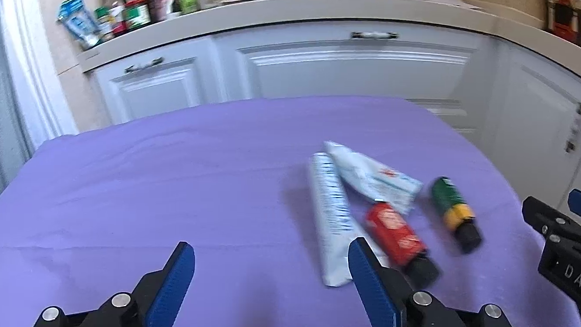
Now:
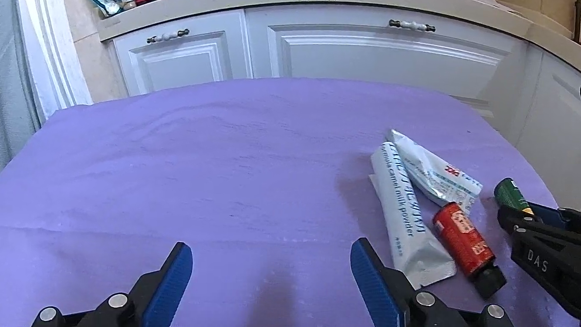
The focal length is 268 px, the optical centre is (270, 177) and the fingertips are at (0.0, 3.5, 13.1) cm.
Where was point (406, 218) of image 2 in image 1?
[331, 219]
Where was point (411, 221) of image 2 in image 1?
[337, 221]
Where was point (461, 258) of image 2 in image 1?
[391, 252]
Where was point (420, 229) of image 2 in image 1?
[347, 228]
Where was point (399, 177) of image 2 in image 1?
[326, 183]
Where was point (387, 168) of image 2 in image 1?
[315, 176]
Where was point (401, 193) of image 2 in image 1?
[327, 197]
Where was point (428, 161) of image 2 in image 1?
[366, 166]
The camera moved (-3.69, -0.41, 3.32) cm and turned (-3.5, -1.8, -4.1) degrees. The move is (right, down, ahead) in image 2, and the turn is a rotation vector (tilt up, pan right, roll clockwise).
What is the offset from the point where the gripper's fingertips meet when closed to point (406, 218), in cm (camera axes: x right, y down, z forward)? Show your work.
In image 1: (331, 219)
Lens distortion: too large to triangulate
Depth by eye: about 15.0 cm
Right of the camera: about 8.4 cm
Down from the camera: about 2.5 cm
From the fingertips = (right, down, depth) - fingertips = (8.4, 2.5, 15.0) - (0.0, 3.5, 13.1) = (8.4, -1.0, 1.9) cm
Between the fingers? no
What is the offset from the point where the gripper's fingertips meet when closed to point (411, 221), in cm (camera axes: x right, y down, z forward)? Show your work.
In image 1: (337, 221)
Lens distortion: too large to triangulate
Depth by eye: about 14.8 cm
Right of the camera: about 8.7 cm
Down from the camera: about 2.7 cm
From the fingertips = (right, down, depth) - fingertips = (8.7, 2.7, 14.8) - (0.0, 3.5, 13.1) = (8.7, -0.8, 1.7) cm
Between the fingers? no
